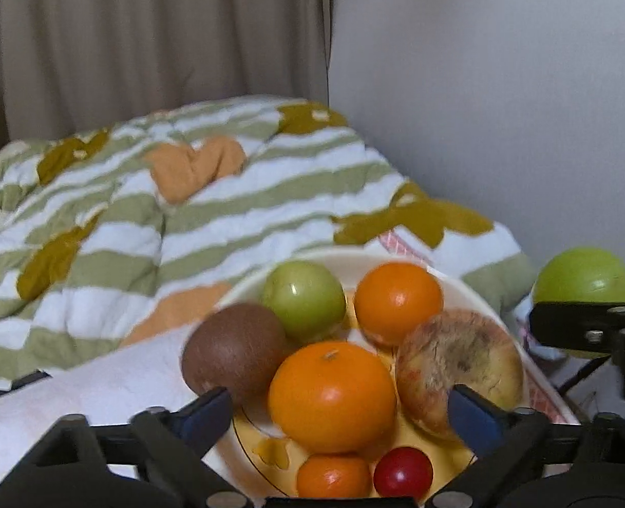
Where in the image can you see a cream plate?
[461, 294]

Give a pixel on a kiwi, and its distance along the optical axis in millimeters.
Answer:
(234, 347), 180 millimeters

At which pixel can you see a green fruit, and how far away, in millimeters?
[304, 298], 225 millimeters

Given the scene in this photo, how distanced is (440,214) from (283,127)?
0.549 m

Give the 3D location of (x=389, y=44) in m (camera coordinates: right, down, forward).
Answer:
(0.187, -0.557, 0.891)

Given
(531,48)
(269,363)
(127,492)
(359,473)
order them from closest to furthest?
(127,492), (359,473), (269,363), (531,48)

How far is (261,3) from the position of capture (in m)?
1.080

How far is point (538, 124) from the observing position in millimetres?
594

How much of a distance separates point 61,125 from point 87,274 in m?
0.890

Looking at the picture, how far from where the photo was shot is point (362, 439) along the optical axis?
0.157m

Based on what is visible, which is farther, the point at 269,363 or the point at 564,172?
the point at 564,172

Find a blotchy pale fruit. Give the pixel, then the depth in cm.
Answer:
(460,364), 17.6 cm

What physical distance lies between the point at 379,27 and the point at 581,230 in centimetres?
72.2

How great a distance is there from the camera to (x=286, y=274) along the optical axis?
232 mm

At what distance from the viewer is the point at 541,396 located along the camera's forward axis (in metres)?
0.213

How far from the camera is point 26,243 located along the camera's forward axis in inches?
24.18

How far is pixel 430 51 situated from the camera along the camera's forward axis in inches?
30.55

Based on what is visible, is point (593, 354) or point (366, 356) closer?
point (593, 354)

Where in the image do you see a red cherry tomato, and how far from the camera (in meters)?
(402, 471), 0.164 meters

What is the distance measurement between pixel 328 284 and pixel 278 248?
30.9 cm

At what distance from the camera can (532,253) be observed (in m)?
0.698

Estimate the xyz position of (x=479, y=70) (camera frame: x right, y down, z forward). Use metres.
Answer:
(0.331, -0.390, 0.675)

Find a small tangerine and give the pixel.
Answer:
[335,475]
